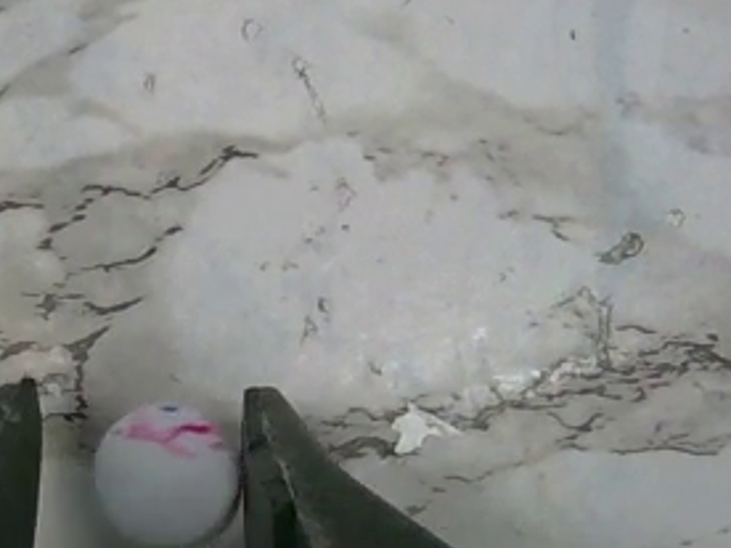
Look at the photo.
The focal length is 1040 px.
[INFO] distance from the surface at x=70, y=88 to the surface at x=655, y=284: 99 mm
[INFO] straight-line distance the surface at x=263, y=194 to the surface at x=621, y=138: 58 mm
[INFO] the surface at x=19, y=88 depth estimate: 165 mm
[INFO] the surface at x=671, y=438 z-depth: 170 mm
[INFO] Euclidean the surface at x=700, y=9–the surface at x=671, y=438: 70 mm
